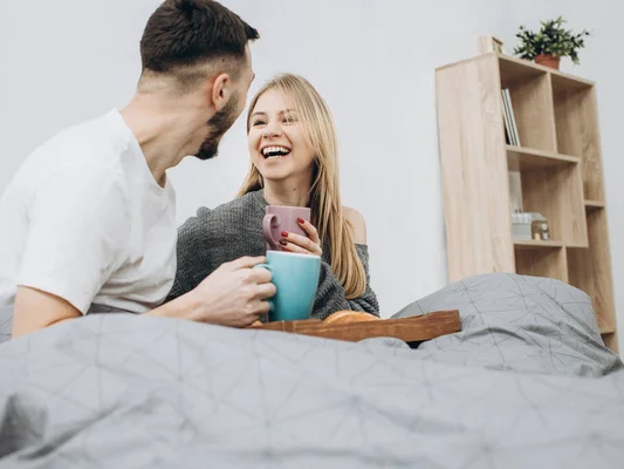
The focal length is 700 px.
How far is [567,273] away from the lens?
3.28 m

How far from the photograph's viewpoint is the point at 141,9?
7.49 ft

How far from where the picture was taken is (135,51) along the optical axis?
7.41 ft

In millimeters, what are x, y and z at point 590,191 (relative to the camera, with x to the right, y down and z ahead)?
(1422, -218, 3567)

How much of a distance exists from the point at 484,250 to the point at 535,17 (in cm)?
159

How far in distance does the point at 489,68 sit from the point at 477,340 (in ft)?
6.84

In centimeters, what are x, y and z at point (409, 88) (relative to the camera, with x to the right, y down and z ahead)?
(41, -62, 298)

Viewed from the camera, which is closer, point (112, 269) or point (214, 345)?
point (214, 345)

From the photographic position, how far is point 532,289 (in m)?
1.22

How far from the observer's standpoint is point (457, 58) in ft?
10.6

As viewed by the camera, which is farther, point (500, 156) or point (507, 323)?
point (500, 156)

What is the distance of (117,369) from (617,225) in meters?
3.97

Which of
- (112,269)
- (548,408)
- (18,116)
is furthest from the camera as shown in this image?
(18,116)

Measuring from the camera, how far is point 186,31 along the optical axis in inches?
47.8

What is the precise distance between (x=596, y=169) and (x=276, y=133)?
226 cm

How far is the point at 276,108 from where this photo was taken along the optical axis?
72.8 inches

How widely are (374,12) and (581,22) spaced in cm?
177

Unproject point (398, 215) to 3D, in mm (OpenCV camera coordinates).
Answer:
(357, -79, 2884)

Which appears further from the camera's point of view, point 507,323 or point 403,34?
point 403,34

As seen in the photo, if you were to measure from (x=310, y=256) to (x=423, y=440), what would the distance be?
1.66 ft

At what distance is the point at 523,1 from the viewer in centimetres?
369

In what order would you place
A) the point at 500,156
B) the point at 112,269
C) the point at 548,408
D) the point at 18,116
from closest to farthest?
the point at 548,408
the point at 112,269
the point at 18,116
the point at 500,156

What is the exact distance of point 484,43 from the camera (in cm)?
317
